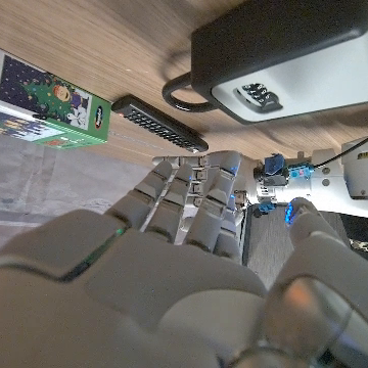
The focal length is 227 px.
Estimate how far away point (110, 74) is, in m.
0.252
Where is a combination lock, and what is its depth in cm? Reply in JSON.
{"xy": [295, 56], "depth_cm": 13.5}
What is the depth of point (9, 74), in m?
0.234
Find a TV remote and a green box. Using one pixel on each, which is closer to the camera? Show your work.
TV remote: at (157, 125), depth ~ 33.7 cm
Green box: at (19, 92), depth ~ 24.1 cm
Compare the depths: 24.1 < 33.7
Answer: green box
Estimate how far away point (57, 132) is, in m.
0.292
